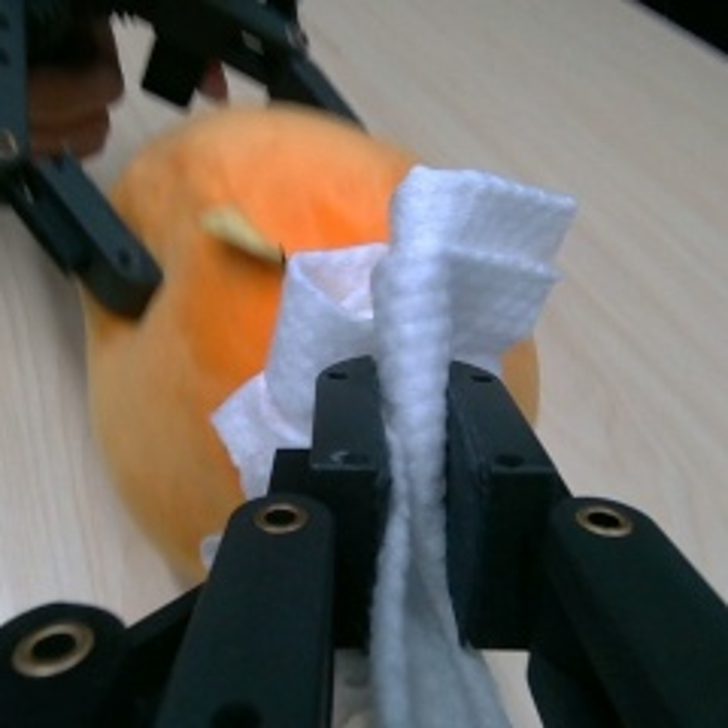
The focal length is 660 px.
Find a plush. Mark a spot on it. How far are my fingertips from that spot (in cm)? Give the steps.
Where the fingertips would meet: at (388, 402), depth ~ 11.2 cm
Plush: at (259, 186), depth ~ 13.4 cm
Forward = object depth - fingertip depth = 13.4 - 11.2 = 2.2 cm
Right of the fingertips ~ -2.4 cm
Down from the fingertips ~ -4.3 cm
Distance = sqrt(forward**2 + right**2 + down**2) = sqrt(2.2**2 + (-2.4)**2 + (-4.3)**2) = 5.4 cm
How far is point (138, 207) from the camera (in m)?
0.160
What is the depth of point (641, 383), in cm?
26.8
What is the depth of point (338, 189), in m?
0.133
